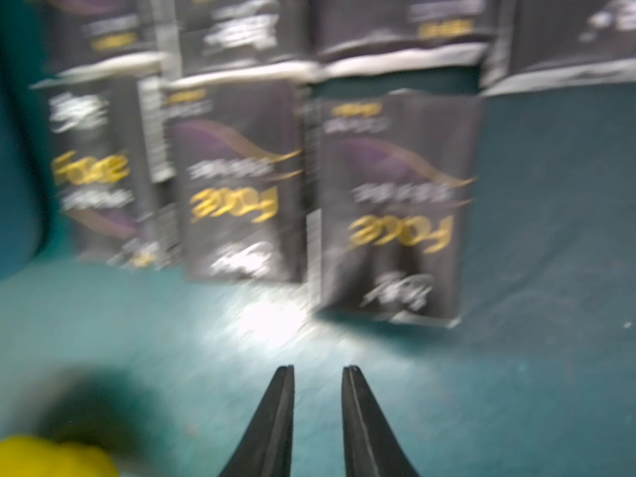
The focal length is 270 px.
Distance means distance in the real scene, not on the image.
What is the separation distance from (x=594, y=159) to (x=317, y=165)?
0.286 feet

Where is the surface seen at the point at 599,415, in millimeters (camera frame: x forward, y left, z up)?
(105, -105, -62)

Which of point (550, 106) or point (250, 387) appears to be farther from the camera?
point (250, 387)

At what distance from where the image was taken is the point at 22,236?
0.376 ft

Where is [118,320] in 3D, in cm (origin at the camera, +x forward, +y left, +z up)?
(13.8, 10.7, -4.0)

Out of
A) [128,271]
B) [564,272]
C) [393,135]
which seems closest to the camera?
[393,135]

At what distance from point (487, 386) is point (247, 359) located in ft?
0.337

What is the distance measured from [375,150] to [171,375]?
0.478ft

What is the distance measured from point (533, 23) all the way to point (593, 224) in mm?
64

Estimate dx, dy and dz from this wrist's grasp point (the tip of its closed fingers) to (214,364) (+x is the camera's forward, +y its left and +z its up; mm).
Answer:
(37, 48, -9)

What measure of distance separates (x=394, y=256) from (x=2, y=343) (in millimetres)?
241

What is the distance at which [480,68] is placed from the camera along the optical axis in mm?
86

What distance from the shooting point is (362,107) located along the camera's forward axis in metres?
0.076

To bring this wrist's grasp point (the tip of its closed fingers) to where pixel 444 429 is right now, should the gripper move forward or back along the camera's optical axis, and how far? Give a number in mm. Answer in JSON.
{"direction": "forward", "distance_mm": 22}

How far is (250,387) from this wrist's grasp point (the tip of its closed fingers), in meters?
0.051

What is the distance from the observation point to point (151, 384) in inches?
5.65

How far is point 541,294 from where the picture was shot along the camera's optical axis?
9.9cm

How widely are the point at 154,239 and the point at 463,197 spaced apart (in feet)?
0.342

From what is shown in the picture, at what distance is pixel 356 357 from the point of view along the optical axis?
0.118m

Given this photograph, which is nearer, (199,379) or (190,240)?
(190,240)

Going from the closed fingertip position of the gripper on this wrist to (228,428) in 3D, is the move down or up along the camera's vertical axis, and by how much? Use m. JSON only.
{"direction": "down", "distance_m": 0.044}

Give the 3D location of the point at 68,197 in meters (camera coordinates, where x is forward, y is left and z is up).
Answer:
(0.098, 0.097, 0.015)

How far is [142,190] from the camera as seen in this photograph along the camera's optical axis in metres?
0.093

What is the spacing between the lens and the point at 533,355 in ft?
0.343

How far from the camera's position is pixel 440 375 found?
11.3 cm

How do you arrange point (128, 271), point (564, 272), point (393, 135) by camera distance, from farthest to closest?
point (128, 271) → point (564, 272) → point (393, 135)

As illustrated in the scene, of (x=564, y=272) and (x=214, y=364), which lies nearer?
(x=564, y=272)
